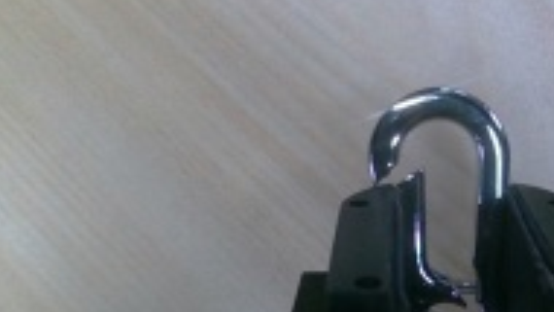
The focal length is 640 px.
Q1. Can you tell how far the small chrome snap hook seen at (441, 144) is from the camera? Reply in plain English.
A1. Maybe 11.7 centimetres.

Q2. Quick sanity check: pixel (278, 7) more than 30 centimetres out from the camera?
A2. No

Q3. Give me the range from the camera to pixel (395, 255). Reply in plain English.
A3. The depth is 8.6 centimetres.

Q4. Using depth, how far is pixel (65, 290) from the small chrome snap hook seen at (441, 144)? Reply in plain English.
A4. Just about 9.2 centimetres.

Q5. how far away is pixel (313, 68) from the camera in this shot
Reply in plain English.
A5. Depth: 13.5 centimetres.

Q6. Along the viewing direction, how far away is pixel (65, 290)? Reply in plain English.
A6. I'd estimate 15.3 centimetres.

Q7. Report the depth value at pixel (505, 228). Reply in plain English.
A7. Estimated at 9.8 centimetres.

